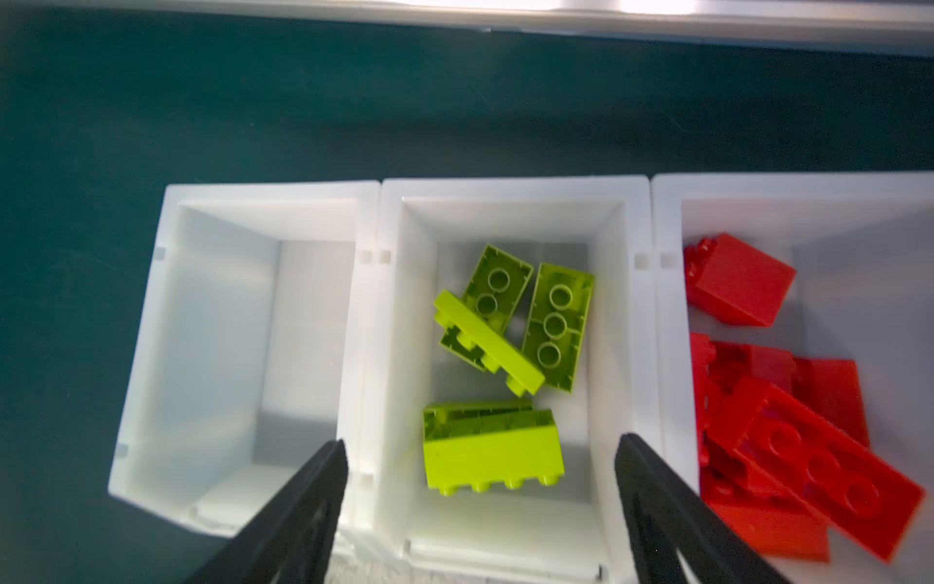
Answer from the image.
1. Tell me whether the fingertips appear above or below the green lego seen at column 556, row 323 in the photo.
In the photo, the fingertips are below the green lego seen at column 556, row 323.
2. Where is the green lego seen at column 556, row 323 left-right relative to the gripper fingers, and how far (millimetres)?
45 mm right, more or less.
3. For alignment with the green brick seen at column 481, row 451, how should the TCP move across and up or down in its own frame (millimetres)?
Go 2 mm right and 48 mm down.
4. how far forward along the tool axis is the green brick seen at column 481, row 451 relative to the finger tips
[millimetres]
Approx. 43 mm.
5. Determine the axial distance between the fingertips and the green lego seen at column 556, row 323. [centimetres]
The green lego seen at column 556, row 323: 9.3 cm.
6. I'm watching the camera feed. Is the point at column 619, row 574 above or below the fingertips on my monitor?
The point at column 619, row 574 appears below the fingertips in the photo.
